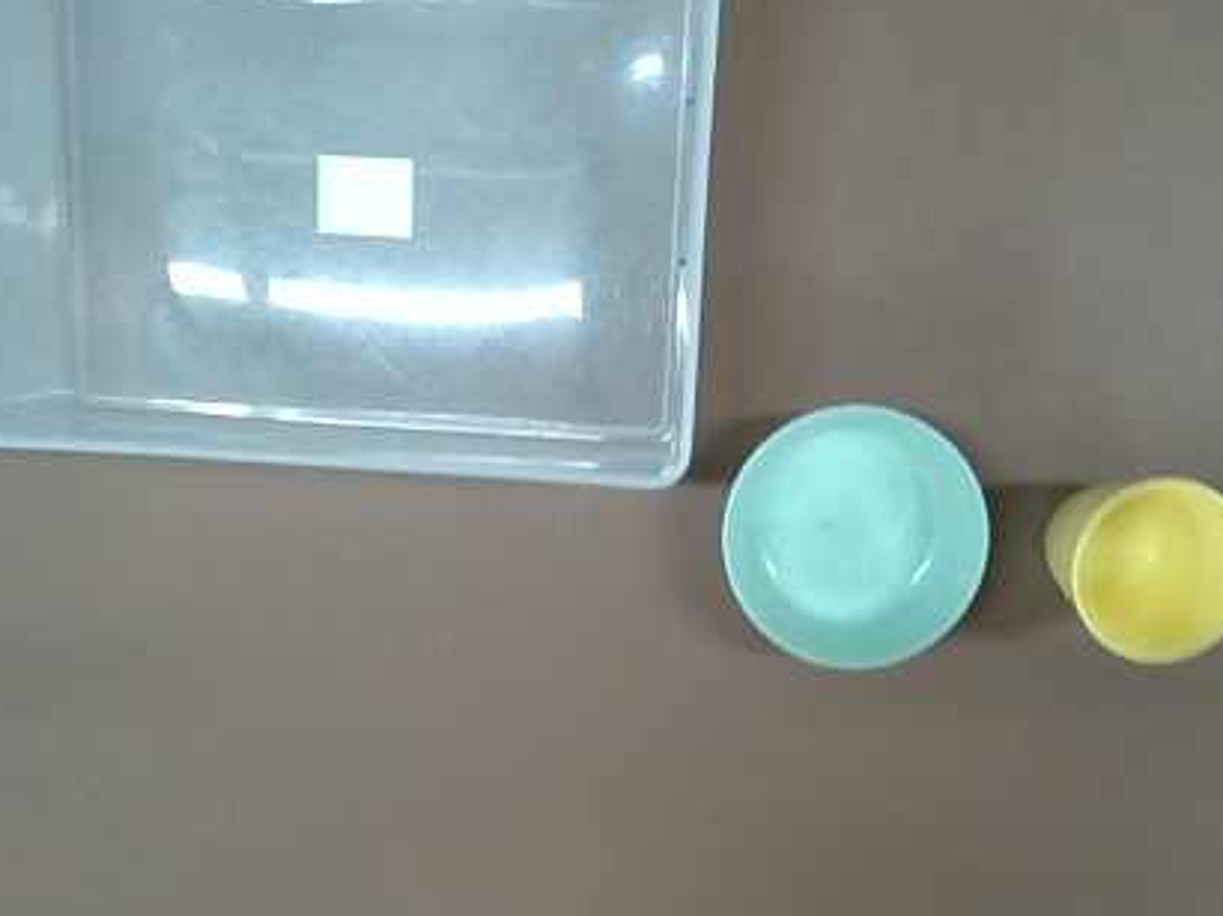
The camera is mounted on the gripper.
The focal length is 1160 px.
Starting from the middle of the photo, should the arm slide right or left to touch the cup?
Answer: right
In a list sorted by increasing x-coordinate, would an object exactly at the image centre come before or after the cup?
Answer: before
